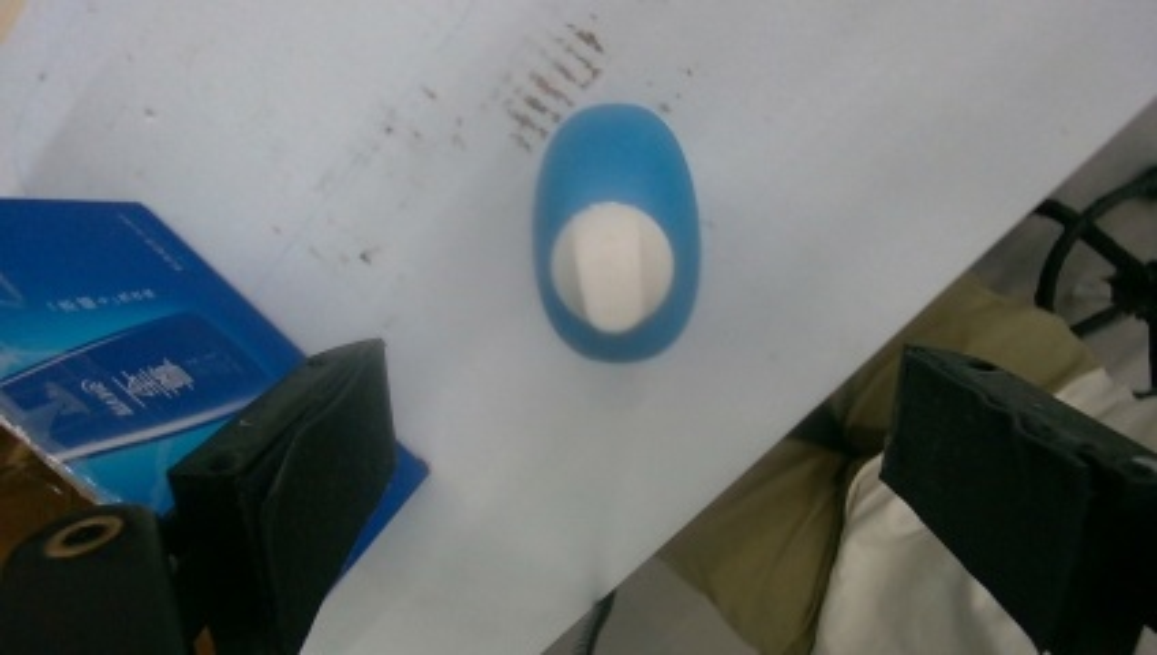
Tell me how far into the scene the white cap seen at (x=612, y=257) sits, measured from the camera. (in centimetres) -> Approx. 15.1 centimetres.
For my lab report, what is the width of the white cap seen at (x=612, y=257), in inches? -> Approx. 1.3 inches.
